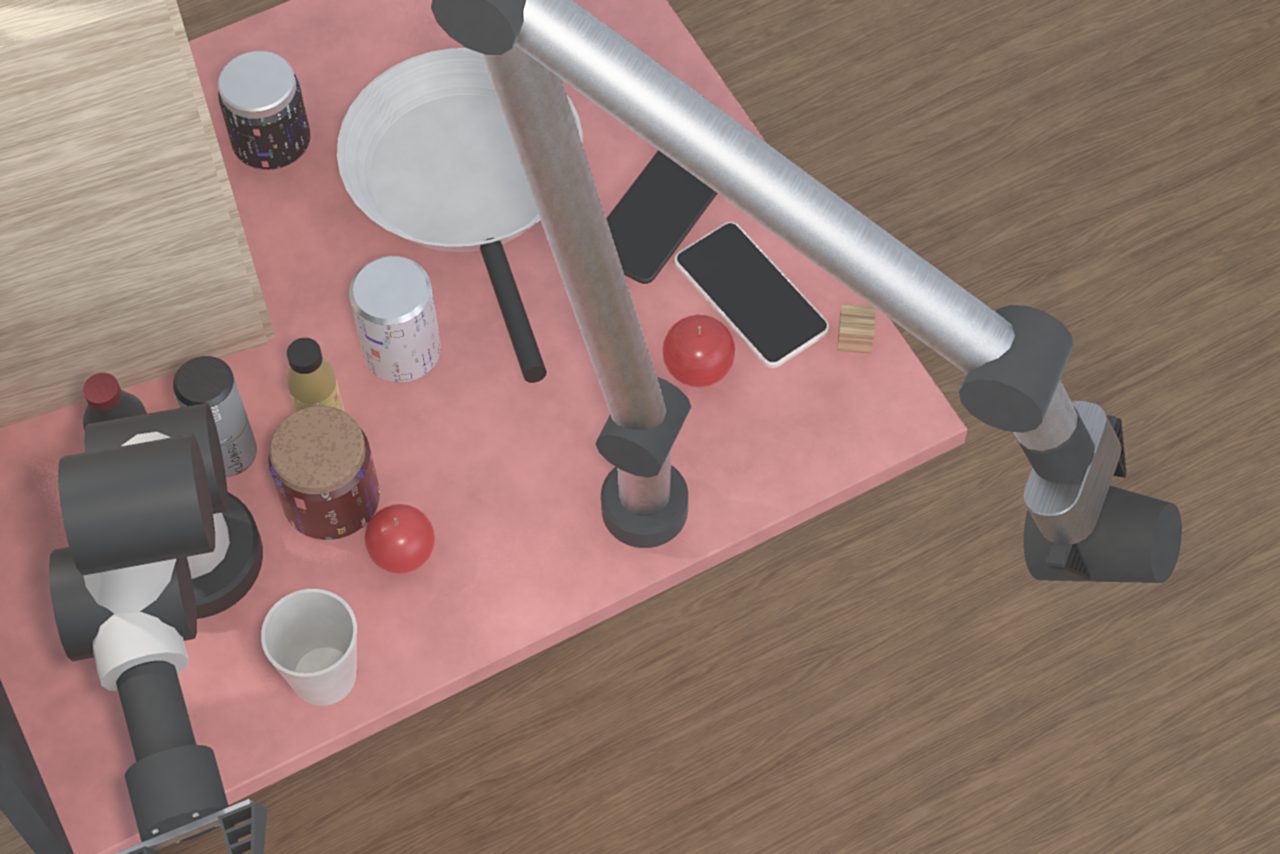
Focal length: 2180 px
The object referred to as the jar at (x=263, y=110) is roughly 0.4 ft long.
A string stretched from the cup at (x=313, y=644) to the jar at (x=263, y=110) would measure 1.7 ft.
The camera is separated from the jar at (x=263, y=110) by 6.8 ft.
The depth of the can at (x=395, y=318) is 6.4 ft.
